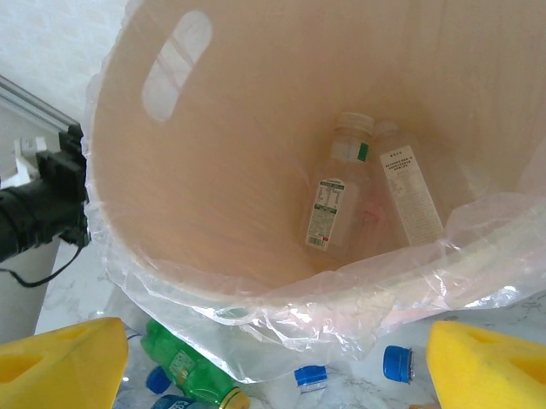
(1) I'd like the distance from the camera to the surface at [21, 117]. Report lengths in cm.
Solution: 73.0 centimeters
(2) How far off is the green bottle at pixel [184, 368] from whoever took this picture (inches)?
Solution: 15.2 inches
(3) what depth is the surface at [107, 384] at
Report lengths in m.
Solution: 0.085 meters
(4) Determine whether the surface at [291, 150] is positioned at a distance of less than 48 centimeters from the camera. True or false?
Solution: true
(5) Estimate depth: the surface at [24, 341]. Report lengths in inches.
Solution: 3.0 inches
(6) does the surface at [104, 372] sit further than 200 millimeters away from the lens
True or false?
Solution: false
